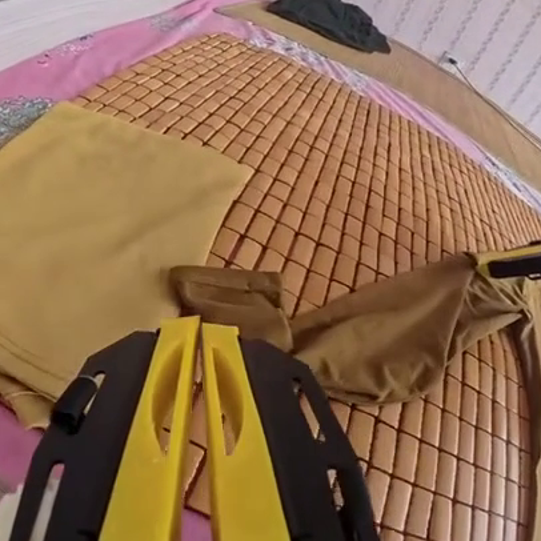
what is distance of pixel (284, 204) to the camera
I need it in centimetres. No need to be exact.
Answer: 44 centimetres.
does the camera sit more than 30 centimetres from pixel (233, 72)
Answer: Yes.
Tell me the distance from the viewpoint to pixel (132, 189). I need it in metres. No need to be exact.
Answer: 0.34 metres.
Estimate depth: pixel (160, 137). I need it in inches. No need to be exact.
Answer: 16 inches.
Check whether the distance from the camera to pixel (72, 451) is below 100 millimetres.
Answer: Yes.
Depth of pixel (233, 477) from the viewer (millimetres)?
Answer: 67 millimetres.
